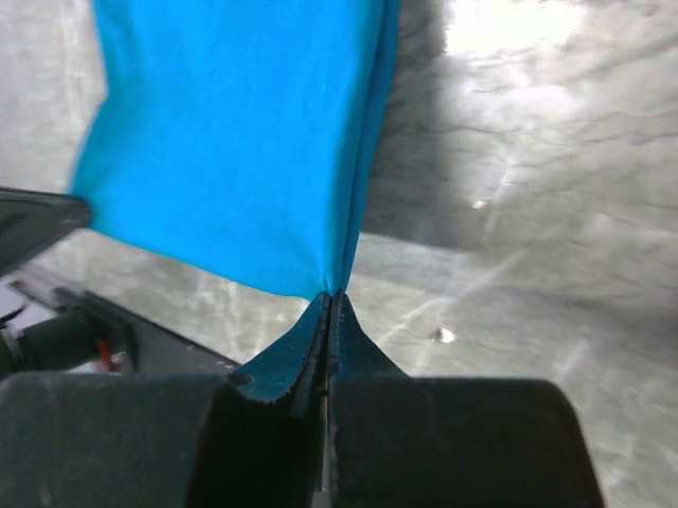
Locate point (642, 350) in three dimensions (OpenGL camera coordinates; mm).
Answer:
(101, -34, -140)

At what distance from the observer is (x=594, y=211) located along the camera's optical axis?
0.14 meters

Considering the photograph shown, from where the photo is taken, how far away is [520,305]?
0.533 ft

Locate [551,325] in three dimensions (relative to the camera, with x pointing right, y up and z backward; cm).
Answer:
(7.8, -2.8, -15.8)

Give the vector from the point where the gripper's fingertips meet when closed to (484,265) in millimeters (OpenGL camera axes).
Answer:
(60, 13, -18)

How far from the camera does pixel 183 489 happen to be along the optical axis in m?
0.03

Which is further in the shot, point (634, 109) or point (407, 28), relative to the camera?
point (407, 28)

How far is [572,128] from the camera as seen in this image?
13.4 centimetres

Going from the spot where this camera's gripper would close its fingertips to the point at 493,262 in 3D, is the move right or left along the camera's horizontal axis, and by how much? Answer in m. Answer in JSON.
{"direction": "right", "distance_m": 0.063}

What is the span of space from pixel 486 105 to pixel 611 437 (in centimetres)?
13.3

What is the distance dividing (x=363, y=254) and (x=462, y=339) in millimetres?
60

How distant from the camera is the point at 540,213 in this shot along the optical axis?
148 mm

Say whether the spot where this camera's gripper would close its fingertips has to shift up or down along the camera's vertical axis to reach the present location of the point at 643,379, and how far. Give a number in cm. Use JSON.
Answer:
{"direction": "down", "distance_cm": 2.6}

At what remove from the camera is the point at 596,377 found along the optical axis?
6.00 inches

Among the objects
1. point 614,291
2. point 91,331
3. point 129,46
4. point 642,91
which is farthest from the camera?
point 91,331

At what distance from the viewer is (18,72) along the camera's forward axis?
16.02 inches

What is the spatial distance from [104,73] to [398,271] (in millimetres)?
246

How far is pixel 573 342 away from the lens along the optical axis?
0.506ft

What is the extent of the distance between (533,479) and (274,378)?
5.4 centimetres

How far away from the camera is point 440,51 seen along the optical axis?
0.15 metres

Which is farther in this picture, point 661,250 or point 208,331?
point 208,331

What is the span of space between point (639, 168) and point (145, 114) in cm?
26.0

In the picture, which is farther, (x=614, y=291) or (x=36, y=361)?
(x=36, y=361)

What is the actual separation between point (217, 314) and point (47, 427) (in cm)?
28.9

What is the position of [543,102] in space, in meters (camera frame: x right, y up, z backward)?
(0.065, 0.050, -0.137)

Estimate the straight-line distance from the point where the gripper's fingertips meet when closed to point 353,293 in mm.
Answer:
68

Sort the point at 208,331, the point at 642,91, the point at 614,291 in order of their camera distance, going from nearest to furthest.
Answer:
the point at 642,91
the point at 614,291
the point at 208,331
